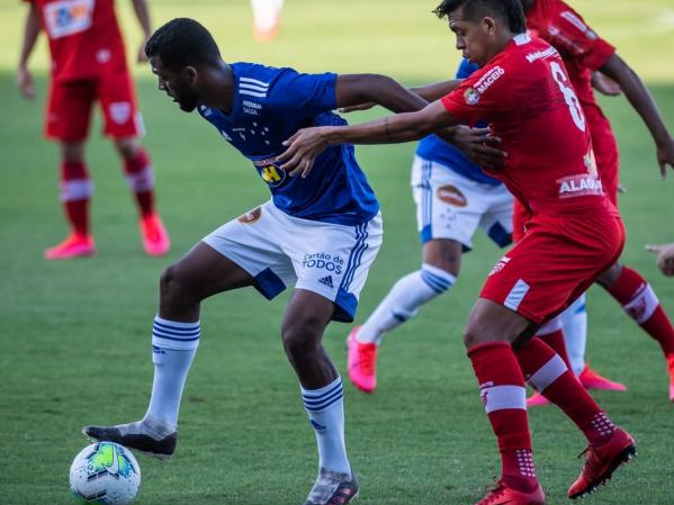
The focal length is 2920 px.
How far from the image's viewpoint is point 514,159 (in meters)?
11.3

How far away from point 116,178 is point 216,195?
9.21ft

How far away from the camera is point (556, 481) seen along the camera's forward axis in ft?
39.8

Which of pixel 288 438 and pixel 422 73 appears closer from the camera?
pixel 288 438

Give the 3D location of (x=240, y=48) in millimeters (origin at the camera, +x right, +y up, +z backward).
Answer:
(-1565, 3294, -47190)

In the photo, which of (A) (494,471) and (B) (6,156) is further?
(B) (6,156)

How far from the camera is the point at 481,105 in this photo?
35.3 feet

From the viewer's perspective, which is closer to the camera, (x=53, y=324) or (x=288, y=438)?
(x=288, y=438)

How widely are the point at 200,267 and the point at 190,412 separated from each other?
2.61 metres

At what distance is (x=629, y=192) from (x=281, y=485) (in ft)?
50.4

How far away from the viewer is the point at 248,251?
1226 cm

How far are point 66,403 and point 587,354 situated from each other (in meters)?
3.44

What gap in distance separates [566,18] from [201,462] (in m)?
2.98

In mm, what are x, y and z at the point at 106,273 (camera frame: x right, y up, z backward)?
(-1733, -161, -21926)

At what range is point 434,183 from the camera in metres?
15.9

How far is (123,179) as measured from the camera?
30520 millimetres

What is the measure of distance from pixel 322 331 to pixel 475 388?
410 centimetres

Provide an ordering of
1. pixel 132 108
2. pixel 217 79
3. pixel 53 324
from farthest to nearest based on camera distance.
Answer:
pixel 132 108
pixel 53 324
pixel 217 79

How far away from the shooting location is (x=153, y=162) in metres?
32.0

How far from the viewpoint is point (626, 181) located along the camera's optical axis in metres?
28.2

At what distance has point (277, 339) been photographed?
18.0 meters

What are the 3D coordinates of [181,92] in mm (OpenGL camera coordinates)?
(-619, 637, -11626)

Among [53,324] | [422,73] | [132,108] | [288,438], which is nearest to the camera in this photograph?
[288,438]
